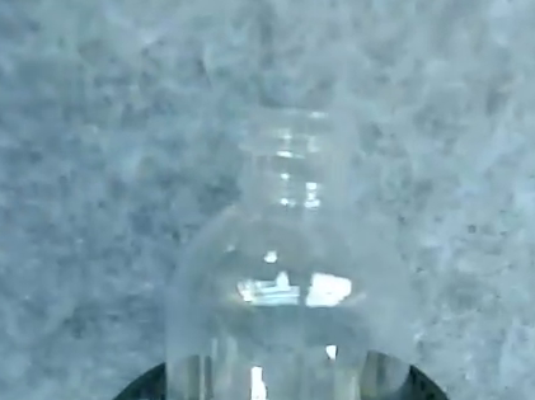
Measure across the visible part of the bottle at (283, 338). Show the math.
Real size ≈ 5.1 cm
Edge pixels: (166, 338), (412, 340)
Size in the image = sqrt((412 - 166)^2 + (340 - 338)^2) = 246 px
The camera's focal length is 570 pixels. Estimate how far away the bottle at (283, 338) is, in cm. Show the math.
Distance = focal length * real size / size in the image = 570 * 5.1 / 246 = 11.8 cm
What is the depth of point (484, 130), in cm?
11.5
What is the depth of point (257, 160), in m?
0.11
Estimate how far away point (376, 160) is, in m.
0.11
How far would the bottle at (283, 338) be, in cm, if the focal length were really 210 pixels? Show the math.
Distance = focal length * real size / size in the image = 210 * 5.1 / 246 = 4.4 cm
